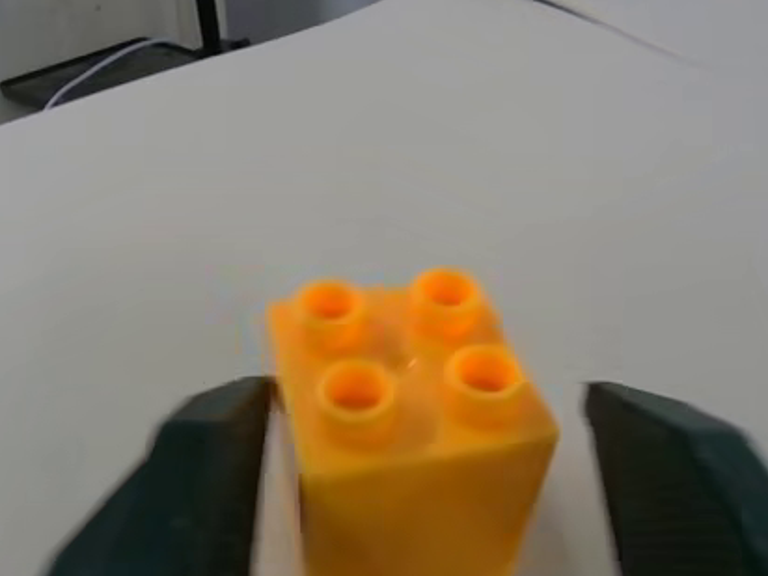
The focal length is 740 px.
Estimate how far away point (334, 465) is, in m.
0.082
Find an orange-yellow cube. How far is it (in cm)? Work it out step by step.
Location: (424, 429)
Edges: (297, 460), (553, 424)
Size in the image = √((553 - 297)² + (460 - 424)²) = 259 px
True size ≈ 3.0 cm
Depth = focal length · true size / size in the image = 740 · 3.0 / 259 = 8.6 cm
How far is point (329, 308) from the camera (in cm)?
10.6
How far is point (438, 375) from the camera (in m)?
0.098
